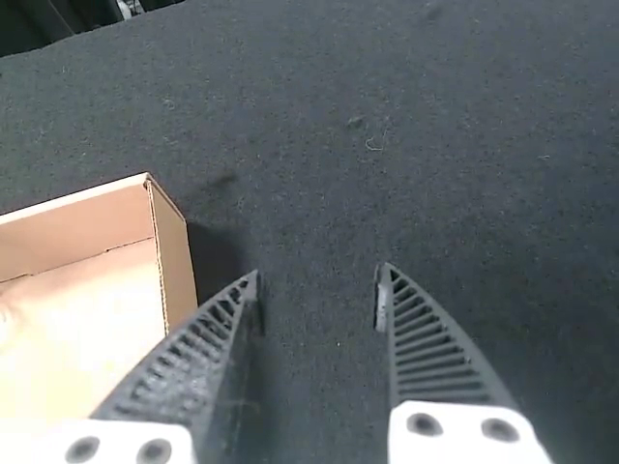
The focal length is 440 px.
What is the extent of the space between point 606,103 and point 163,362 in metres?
0.276

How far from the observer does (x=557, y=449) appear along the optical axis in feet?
0.593

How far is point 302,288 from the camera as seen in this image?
0.758ft

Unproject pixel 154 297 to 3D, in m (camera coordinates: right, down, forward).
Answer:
(-0.082, 0.039, 0.241)

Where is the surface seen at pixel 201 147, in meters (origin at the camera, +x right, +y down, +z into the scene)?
(-0.067, -0.051, 0.286)

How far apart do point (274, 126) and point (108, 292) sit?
5.56 inches

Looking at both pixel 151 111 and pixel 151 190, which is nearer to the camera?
pixel 151 190

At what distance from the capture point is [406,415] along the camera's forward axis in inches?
3.18

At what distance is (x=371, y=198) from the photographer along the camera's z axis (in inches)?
9.79

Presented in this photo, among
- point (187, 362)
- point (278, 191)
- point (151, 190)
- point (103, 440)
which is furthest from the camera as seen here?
point (278, 191)

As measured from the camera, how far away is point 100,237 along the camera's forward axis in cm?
24.6

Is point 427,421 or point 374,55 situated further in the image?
point 374,55

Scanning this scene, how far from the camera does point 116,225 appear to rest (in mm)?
239

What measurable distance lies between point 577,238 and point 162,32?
0.318 m

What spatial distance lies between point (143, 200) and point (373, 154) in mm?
133

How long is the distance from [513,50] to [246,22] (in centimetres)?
19.0

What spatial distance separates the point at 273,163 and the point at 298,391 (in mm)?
134

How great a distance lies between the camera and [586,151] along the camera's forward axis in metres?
0.241

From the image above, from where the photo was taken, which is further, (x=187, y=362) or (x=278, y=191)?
(x=278, y=191)

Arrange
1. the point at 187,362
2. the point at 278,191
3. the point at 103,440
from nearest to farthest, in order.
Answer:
the point at 103,440
the point at 187,362
the point at 278,191

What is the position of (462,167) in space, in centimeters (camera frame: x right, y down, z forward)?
(8.9, -3.3, 24.8)

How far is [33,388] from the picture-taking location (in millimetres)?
230

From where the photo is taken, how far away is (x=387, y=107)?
0.277m
